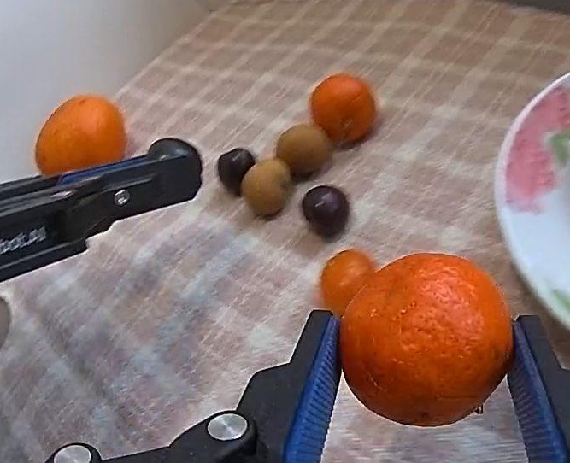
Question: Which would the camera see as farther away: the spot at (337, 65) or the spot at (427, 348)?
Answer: spot at (337, 65)

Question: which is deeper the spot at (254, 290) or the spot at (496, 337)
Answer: spot at (254, 290)

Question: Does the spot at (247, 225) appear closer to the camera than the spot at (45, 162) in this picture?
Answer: yes

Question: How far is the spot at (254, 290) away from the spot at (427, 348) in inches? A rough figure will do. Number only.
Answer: 6

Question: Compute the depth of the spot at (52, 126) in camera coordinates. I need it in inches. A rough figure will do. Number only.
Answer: 13

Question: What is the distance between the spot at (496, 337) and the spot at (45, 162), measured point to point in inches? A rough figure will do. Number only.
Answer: 13

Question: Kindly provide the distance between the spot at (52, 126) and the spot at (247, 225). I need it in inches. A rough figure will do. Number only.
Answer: 7

